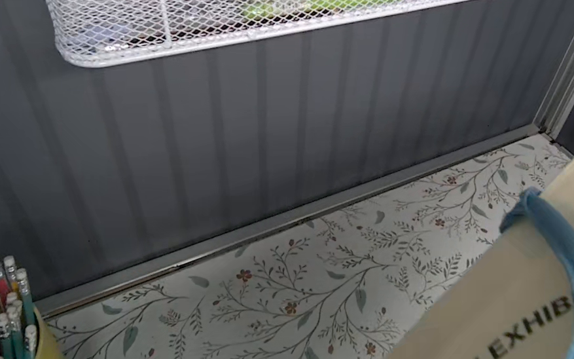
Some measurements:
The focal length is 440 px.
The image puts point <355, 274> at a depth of 23.7 inches.
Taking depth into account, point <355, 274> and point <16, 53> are 17.6 inches apart.
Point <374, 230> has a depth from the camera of 25.5 inches.
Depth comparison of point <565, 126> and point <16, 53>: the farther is point <565, 126>.
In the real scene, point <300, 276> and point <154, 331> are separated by 7.4 inches, point to point.
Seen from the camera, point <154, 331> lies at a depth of 21.6 inches.
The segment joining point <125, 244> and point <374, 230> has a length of 13.4 inches.
